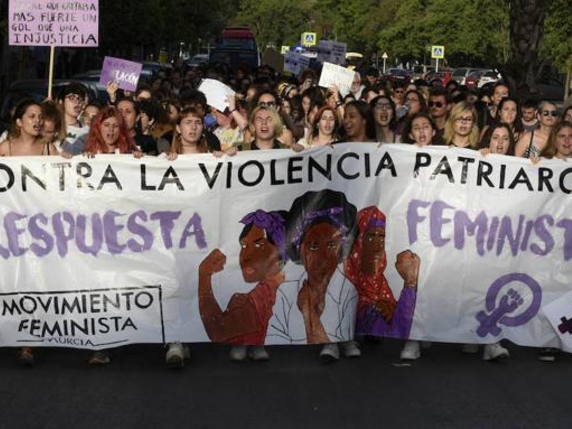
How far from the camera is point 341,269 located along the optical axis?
9.21 metres

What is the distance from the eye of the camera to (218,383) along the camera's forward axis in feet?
27.5

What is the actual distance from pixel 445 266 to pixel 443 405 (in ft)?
5.44

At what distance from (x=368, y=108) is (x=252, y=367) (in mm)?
2346

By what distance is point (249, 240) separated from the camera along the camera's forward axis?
30.2ft

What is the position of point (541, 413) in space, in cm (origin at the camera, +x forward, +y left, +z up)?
(771, -141, -110)

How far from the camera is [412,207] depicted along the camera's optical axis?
934 cm

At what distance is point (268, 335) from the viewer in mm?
9080

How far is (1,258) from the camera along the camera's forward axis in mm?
9072

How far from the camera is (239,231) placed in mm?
9199

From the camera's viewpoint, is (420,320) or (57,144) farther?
(57,144)

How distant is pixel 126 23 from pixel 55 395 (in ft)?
139

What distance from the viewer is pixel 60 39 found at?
47.1 ft

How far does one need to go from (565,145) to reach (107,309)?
3326 mm

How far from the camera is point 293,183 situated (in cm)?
924

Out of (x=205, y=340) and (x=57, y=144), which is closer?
(x=205, y=340)

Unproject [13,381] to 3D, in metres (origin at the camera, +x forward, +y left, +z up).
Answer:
(8.33, 1.62, -1.00)

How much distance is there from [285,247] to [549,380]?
1.91 metres

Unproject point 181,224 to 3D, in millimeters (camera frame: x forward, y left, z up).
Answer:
(9187, 688, -68)

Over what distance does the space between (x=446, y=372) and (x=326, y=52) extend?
19.4 meters
